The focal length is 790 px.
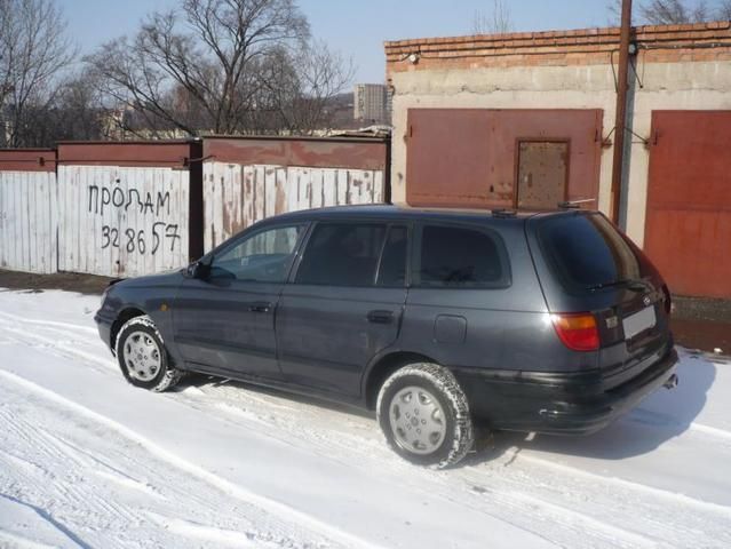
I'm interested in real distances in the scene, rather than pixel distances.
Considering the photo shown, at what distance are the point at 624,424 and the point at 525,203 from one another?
5457 millimetres

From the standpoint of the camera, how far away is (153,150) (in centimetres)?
1312

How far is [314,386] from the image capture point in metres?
5.55

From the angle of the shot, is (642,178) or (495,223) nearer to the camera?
(495,223)

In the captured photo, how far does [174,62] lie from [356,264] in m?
29.7

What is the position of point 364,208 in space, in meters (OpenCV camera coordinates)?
(-0.01, -0.48, 5.71)

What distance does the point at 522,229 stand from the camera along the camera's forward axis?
15.5ft

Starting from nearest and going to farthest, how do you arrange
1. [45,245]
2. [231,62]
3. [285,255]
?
1. [285,255]
2. [45,245]
3. [231,62]

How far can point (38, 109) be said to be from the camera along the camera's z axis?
2500cm

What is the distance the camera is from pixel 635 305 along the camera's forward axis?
16.2ft

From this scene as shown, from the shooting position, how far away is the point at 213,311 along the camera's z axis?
20.0 feet

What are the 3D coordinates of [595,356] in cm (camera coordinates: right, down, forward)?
(131, 47, 447)

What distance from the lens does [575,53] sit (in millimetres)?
10305

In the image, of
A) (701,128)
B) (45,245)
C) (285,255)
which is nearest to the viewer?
(285,255)

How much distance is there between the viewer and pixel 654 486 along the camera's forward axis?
4.62 metres

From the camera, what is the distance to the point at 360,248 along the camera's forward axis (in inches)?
214

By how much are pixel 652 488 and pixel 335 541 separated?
1.94 meters

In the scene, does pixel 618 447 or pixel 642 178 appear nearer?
pixel 618 447

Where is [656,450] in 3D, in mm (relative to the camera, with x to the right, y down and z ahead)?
(1929, 1166, 5215)

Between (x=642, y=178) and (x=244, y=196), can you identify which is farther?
(x=244, y=196)

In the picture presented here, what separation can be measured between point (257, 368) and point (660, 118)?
668 centimetres

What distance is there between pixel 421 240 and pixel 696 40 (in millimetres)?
6482

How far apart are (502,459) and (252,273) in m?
2.32
